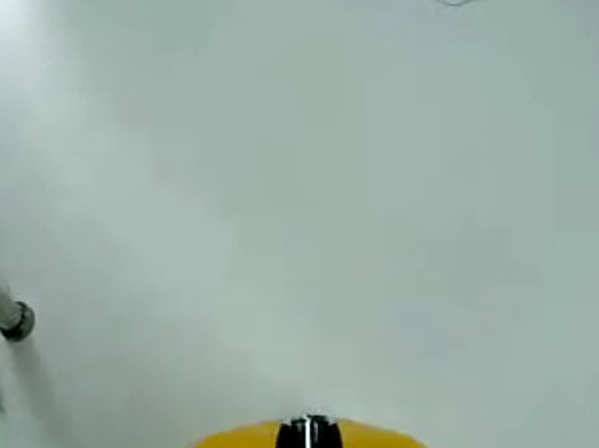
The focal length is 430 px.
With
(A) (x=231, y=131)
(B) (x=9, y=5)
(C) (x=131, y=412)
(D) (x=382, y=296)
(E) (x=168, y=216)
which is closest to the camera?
(C) (x=131, y=412)

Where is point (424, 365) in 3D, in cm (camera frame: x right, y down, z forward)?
(4.1, 4.7, 13.2)

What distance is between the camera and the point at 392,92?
0.709 ft

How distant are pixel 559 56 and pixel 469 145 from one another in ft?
0.459

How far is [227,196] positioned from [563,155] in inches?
6.50

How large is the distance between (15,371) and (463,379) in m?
0.163

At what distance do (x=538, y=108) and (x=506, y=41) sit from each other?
0.247 feet

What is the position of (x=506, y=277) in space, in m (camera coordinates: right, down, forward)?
(0.078, 0.021, 0.149)

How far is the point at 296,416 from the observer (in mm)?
124

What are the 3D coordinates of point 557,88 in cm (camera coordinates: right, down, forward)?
(15.8, -8.3, 22.1)

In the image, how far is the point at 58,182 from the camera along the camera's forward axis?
0.621 feet

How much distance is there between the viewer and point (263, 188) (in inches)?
7.08

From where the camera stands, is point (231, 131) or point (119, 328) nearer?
point (119, 328)

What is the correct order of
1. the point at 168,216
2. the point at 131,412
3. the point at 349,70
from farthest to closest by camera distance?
the point at 349,70 → the point at 168,216 → the point at 131,412

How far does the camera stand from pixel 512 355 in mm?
131

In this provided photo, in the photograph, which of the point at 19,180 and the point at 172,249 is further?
the point at 19,180

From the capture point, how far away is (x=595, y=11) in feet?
0.999

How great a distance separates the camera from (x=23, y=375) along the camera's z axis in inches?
5.18

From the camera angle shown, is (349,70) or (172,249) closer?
(172,249)

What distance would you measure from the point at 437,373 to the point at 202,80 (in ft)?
0.630

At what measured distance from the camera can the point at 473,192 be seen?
0.174 meters

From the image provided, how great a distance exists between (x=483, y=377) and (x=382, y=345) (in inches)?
1.45

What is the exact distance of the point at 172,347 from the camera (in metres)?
0.139
